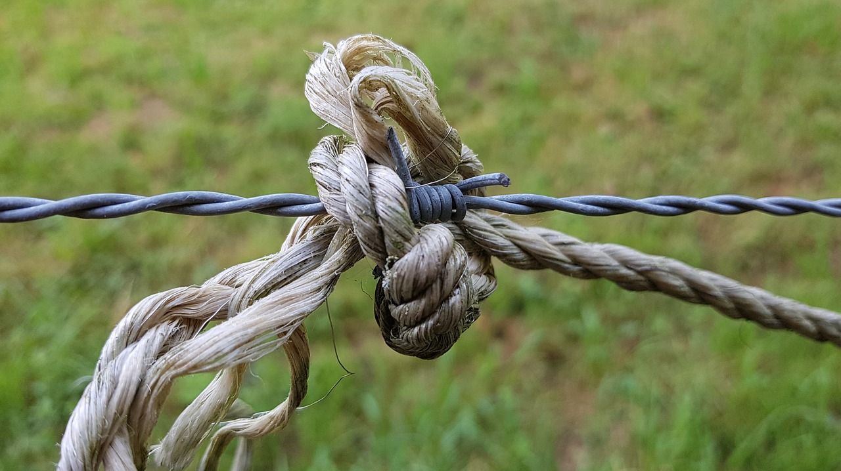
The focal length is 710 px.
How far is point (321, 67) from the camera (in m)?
0.142
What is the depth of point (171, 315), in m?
0.134
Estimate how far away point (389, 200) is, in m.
0.129
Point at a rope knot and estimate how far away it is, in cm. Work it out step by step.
Pixel: (400, 248)
Opposite edges: (341, 137), (454, 342)
Span in the image = √((454 − 341)² + (342 − 137)²) = 234 px
True span ≈ 4.3 cm
Depth = focal length × true span ÷ span in the image = 710 × 4.3 ÷ 234 = 13.0 cm
